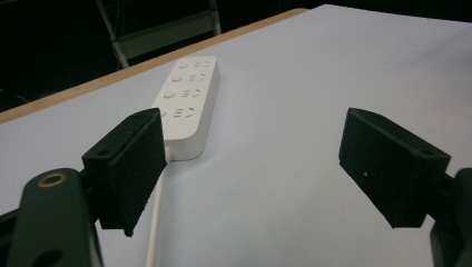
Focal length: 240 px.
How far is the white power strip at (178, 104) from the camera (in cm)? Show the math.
Real size: about 7.5 cm
Edges: (154, 100), (212, 112)
Apparent size = sqrt((212 - 154)^2 + (112 - 100)^2) = 59 px
Distance = focal length * real size / apparent size = 240 * 7.5 / 59 = 30.5 cm
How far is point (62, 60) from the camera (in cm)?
152.6
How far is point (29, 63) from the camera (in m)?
1.453
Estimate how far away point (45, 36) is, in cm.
142.7
